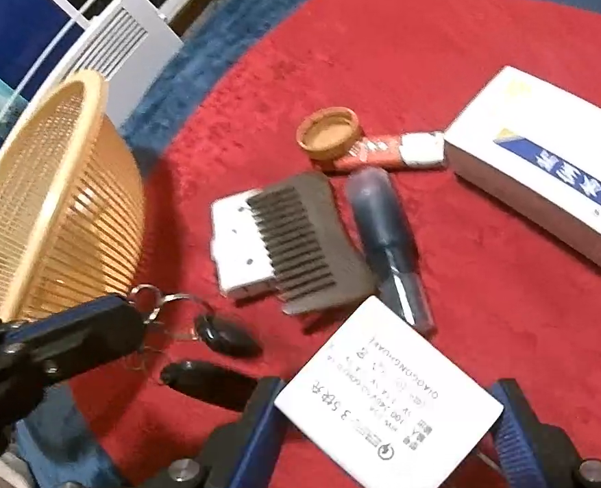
Question: Depth comparison between pixel (155,64) and pixel (231,251): which is farther?
Answer: Pixel (155,64)

Question: closer one? pixel (73,281) / pixel (481,18)
Answer: Pixel (73,281)

Question: what is distance between pixel (73,281) and pixel (231,251)
Answer: Roughly 9.7 centimeters

Question: Work out whether pixel (109,82) or pixel (96,480) is the more distant one.
Answer: Pixel (109,82)

Question: For this image, determine the depth of pixel (301,236).
Answer: Roughly 23.4 centimeters

Question: Quick check: how far is pixel (155,64) from pixel (481,18)?
Answer: Roughly 99.6 centimeters

